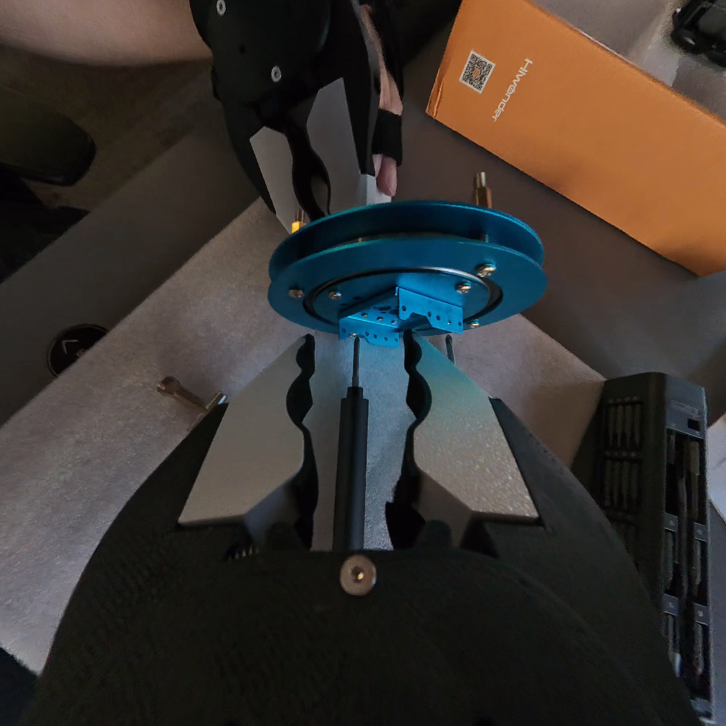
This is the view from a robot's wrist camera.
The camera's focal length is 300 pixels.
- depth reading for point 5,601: 14.1 cm.
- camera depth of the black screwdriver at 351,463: 16.5 cm.
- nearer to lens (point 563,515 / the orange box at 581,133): Point 563,515.
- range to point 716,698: 18.4 cm.
